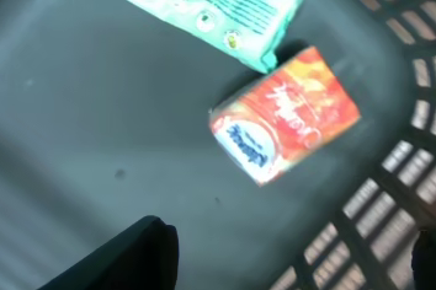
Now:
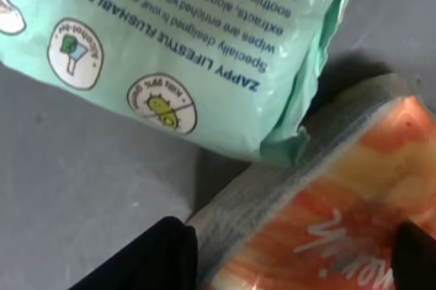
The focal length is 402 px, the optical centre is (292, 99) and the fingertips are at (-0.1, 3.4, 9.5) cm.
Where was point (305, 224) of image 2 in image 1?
[273, 86]
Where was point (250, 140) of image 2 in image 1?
[258, 52]
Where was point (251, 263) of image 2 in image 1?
[250, 98]
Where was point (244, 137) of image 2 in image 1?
[256, 51]
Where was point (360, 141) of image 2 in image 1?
[296, 58]
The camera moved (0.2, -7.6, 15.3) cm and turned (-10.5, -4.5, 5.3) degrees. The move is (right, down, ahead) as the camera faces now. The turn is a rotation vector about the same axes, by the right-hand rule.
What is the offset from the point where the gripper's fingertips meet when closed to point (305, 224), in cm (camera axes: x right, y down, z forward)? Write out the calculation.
Match in image 1: (273, 86)
Lens distortion: small
Corrected for the turn = (273, 86) rotated by (10.5, 4.5, -5.3) degrees = (300, 11)
Disparity in y = 11 - 224 = -213 px
Pixels from centre = 11 - 99 = -88 px
Depth = (focal length × move down - pixels from centre × move ahead) / disparity = (402 × (-7.6) - (-88) × 15.3) / (-213) = (-3055.2 - (-1346.4)) / (-213) = -1708.8 / (-213) = 8.0 cm
Right of the camera = (x - centre x) × depth / focal length = (305 - 292) × 8.0 / 402 = 0.3 cm
Down from the camera = (y - centre y) × depth / focal length = (224 - 99) × 8.0 / 402 = 2.5 cm
Offset = (right, down, depth) - fingertips = (0.3, 2.5, 8.0) - (-0.1, 3.4, 9.5) = (0.4, -0.9, -1.5) cm
Would the fingertips close on that exact spot? maybe
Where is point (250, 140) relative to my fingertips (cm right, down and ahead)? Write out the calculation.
Match in image 1: (258, 52)
Lens distortion: small
Corrected for the turn = (258, 52) rotated by (10.5, 4.5, -5.3) degrees = (281, -23)
Disparity in y = -23 - 140 = -163 px
Pixels from centre = -23 - 99 = -122 px
Depth = (focal length × move down - pixels from centre × move ahead) / disparity = (402 × (-7.6) - (-122) × 15.3) / (-163) = (-3055.2 - (-1866.6)) / (-163) = -1188.6 / (-163) = 7.3 cm
Right of the camera = (x - centre x) × depth / focal length = (250 - 292) × 7.3 / 402 = -0.8 cm
Down from the camera = (y - centre y) × depth / focal length = (140 - 99) × 7.3 / 402 = 0.7 cm
Offset = (right, down, depth) - fingertips = (-0.8, 0.7, 7.3) - (-0.1, 3.4, 9.5) = (-0.7, -2.7, -2.2) cm
Would the fingertips close on that exact spot? no
